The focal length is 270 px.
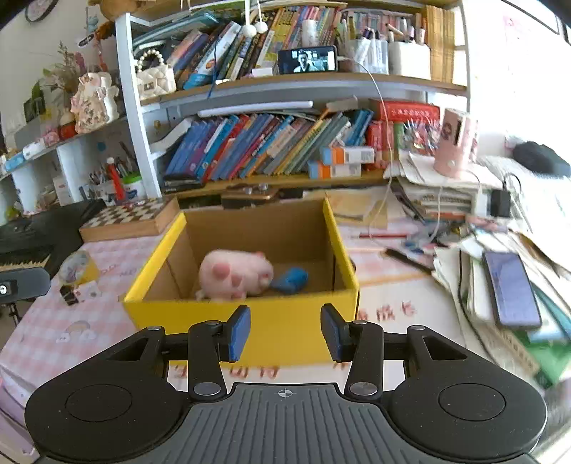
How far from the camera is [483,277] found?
32.2 centimetres

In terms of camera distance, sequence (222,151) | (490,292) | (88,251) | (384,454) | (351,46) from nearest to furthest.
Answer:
(384,454), (490,292), (351,46), (88,251), (222,151)

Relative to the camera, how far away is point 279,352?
0.280 metres

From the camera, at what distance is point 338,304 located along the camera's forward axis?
23.7 centimetres

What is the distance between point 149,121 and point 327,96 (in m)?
0.555

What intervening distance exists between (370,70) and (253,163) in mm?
428

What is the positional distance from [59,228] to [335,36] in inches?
40.03

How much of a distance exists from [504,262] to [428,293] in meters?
0.144

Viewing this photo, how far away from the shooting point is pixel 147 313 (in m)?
0.244

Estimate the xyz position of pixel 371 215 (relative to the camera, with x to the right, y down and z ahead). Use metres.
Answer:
(0.194, -0.072, 0.589)

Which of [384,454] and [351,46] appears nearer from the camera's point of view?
[384,454]

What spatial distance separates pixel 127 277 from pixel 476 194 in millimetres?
777

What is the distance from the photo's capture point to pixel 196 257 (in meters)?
0.464

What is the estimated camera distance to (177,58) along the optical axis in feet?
1.825

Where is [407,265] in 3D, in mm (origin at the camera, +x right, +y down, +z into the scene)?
(213, 33, 439)

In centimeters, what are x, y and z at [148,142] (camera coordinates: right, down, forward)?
(-41.3, -31.2, 67.6)

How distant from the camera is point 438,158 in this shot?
1.852 ft

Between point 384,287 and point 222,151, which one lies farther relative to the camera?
point 222,151

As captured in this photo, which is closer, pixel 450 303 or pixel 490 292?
pixel 490 292

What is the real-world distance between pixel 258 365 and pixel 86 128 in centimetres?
79.8

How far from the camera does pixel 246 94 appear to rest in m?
0.705

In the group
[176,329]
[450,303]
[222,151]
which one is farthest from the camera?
[222,151]

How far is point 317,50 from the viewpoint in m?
0.529
